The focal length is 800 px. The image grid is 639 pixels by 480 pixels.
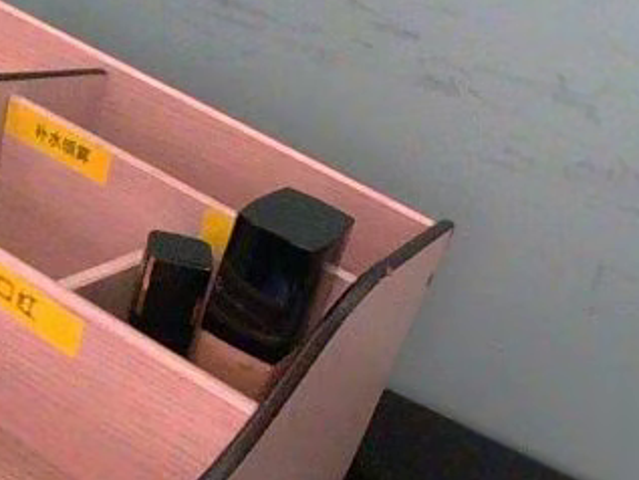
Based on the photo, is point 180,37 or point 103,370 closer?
point 103,370

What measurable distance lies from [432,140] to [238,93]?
0.352 feet

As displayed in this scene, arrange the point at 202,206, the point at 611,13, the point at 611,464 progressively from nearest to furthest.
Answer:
the point at 202,206 < the point at 611,13 < the point at 611,464

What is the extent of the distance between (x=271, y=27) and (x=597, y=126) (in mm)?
170

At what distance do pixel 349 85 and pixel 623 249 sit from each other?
159mm

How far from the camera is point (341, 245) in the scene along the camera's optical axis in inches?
9.62

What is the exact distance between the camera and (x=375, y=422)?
0.405 meters

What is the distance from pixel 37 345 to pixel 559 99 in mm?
255

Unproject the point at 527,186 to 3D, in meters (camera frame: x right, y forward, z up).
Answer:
(0.103, 0.389, 0.026)

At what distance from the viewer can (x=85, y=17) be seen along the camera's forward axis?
45.1cm

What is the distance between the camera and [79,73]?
341mm

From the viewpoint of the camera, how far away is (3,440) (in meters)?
0.261

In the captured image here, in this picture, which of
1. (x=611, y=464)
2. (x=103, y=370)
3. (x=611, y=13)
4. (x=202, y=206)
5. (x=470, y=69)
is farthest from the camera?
(x=611, y=464)

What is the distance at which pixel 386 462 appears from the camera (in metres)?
0.376

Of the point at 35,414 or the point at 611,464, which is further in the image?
the point at 611,464

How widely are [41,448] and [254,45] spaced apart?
0.783 ft

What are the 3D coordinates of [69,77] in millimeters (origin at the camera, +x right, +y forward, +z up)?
(-100, 333, 65)

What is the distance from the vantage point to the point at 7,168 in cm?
32.0

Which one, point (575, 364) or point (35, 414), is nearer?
point (35, 414)

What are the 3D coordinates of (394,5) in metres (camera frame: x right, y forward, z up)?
(0.037, 0.387, 0.113)

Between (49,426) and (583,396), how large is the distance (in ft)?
0.905

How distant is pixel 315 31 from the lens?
40.5 centimetres

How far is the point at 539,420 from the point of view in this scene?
1.390 ft
